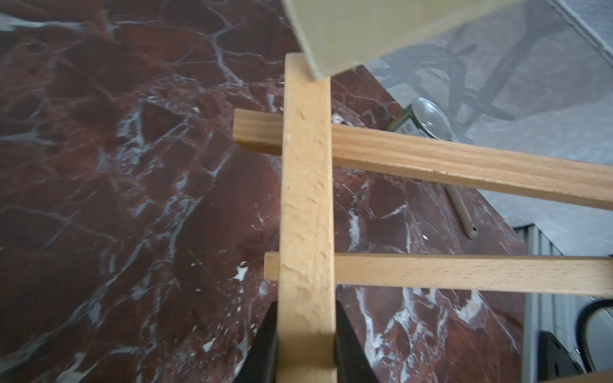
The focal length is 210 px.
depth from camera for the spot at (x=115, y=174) 17.5 centimetres, roughly.
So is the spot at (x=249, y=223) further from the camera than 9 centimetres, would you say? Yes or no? yes
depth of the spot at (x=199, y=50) Estimated at 26.8 centimetres.
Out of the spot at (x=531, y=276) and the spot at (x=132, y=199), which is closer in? It looks like the spot at (x=531, y=276) is nearer.
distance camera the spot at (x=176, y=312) 15.5 centimetres.
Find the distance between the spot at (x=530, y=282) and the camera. Close to 10.5 centimetres.
